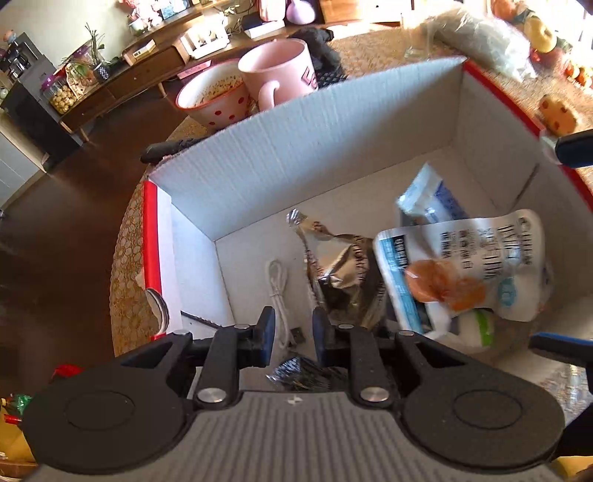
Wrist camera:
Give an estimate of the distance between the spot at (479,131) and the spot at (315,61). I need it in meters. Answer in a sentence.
The segment joining the spot at (479,131) and the spot at (315,61) has a length of 0.266 metres.

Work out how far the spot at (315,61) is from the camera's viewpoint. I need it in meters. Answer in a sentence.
The distance between the lens and the spot at (315,61) is 0.343 metres.

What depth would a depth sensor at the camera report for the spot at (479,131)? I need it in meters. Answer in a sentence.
Relative to the camera, the spot at (479,131) sits at a depth of 0.189 metres.

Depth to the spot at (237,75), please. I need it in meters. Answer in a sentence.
The camera's distance to the spot at (237,75) comes out to 0.343 metres.

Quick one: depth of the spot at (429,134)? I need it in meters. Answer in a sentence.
The image puts the spot at (429,134) at a depth of 0.228 metres.

